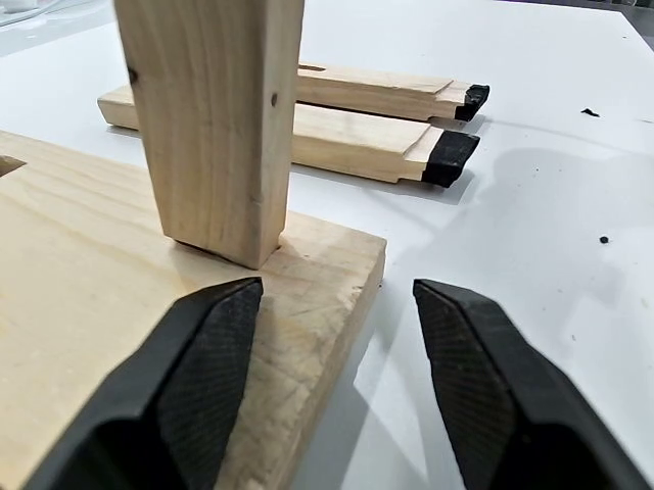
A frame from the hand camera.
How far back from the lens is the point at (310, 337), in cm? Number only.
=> 9.1
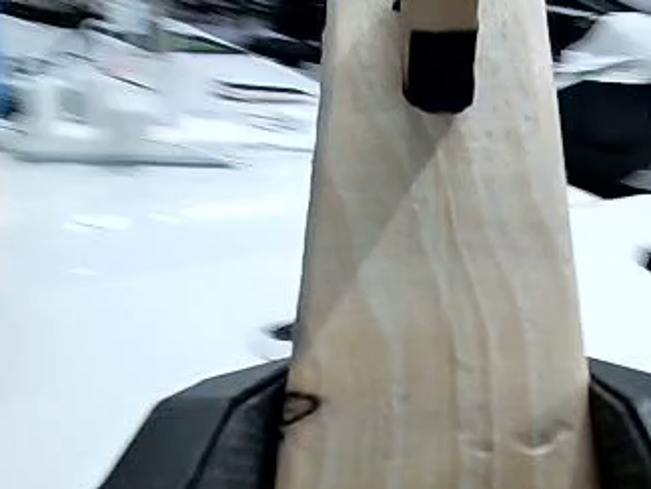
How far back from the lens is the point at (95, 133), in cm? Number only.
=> 72.4
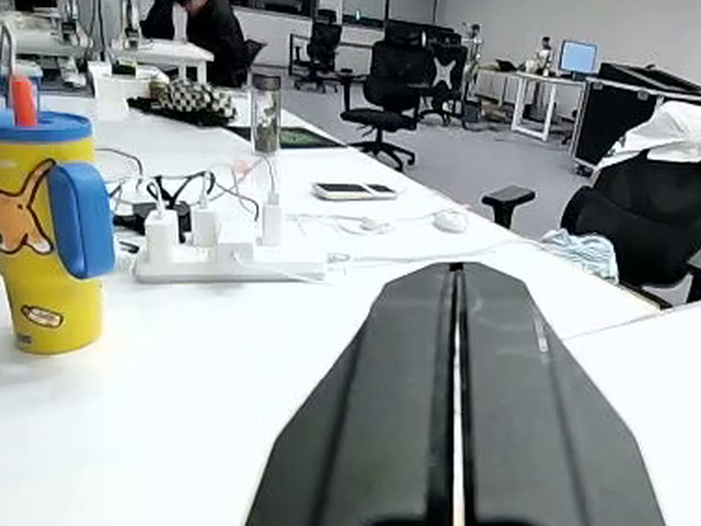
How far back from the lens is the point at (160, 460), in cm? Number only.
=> 45.4
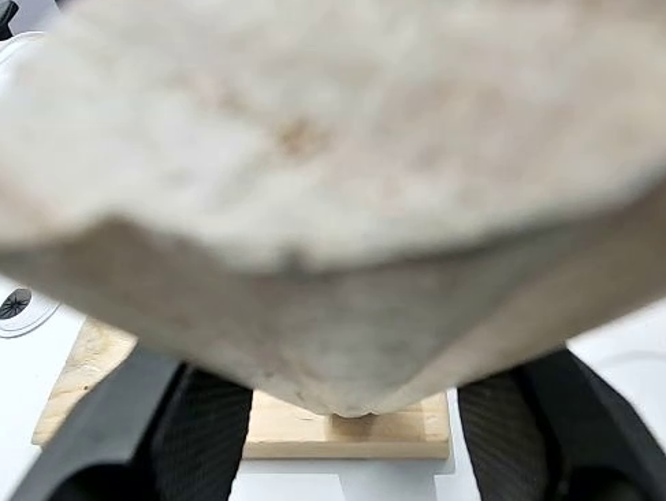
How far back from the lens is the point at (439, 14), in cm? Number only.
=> 4.4
